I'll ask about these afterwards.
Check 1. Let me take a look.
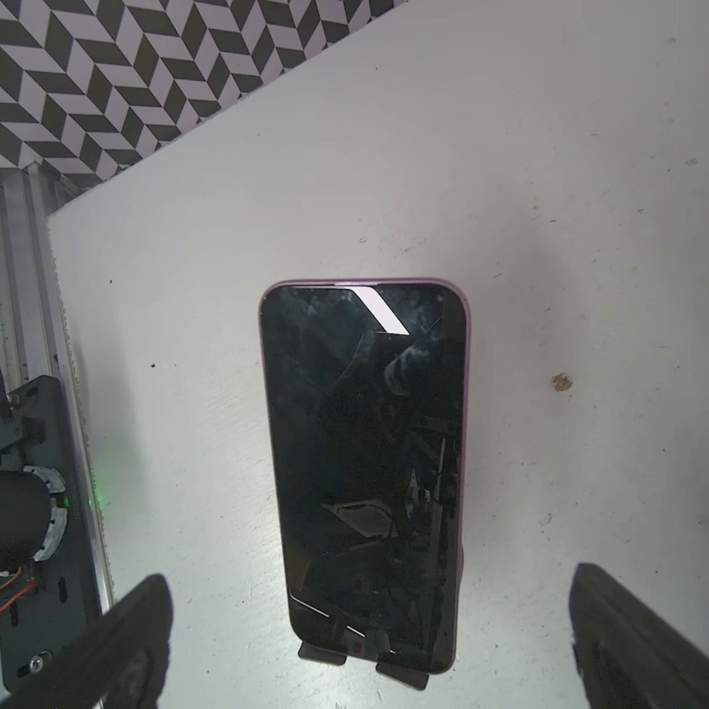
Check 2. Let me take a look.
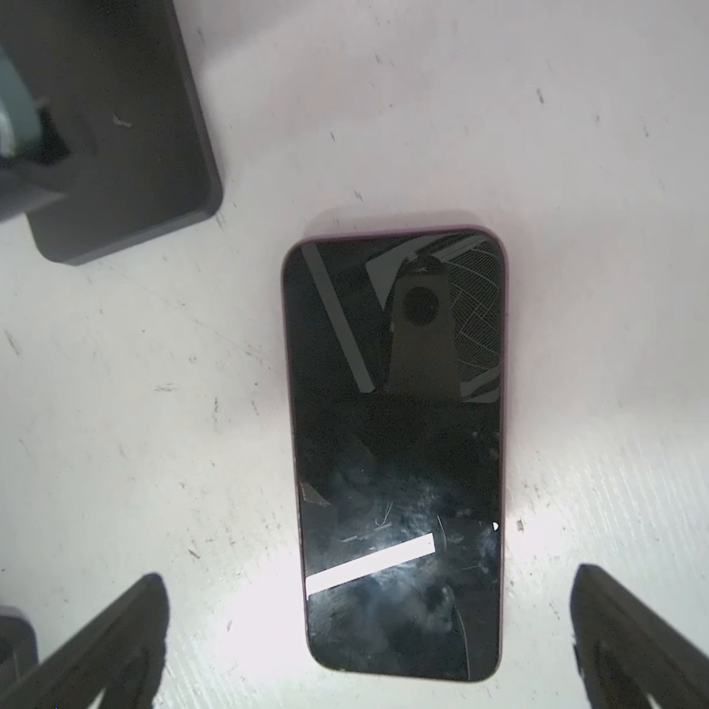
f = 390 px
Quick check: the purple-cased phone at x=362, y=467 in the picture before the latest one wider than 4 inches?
No.

